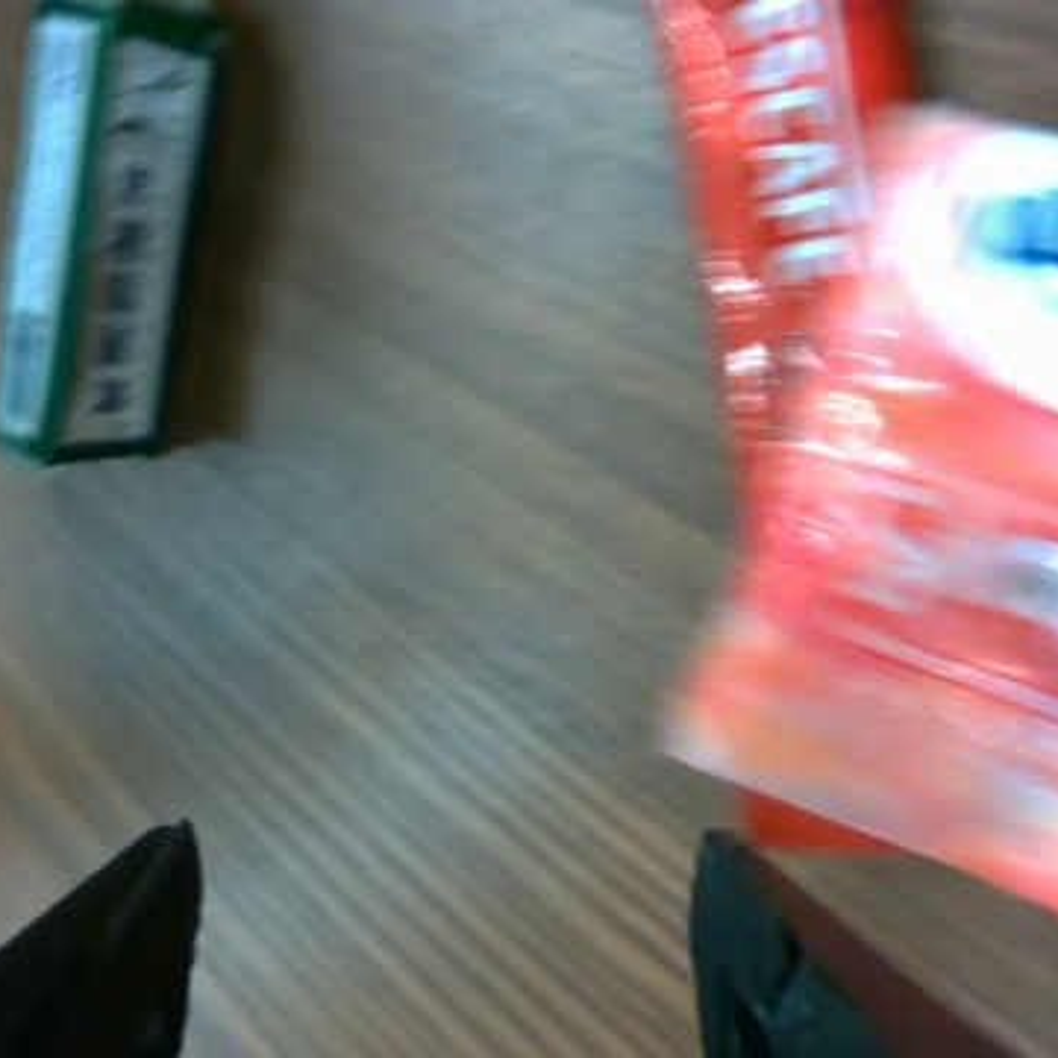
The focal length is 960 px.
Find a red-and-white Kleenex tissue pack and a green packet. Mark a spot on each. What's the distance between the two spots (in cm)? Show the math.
Red-and-white Kleenex tissue pack: at (1050, 606), depth ≈ 8.9 cm
Green packet: at (121, 54), depth ≈ 18.0 cm
Offset in the image plane ≈ 15.3 cm
Depth offset = 18.0 - 8.9 = 9.1 cm
Total distance = √(offset in the image plane² + depth offset²) = √(15.3² + 9.1²) = 17.8 cm
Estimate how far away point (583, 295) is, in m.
0.155
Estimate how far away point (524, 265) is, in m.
0.161
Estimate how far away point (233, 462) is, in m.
0.211
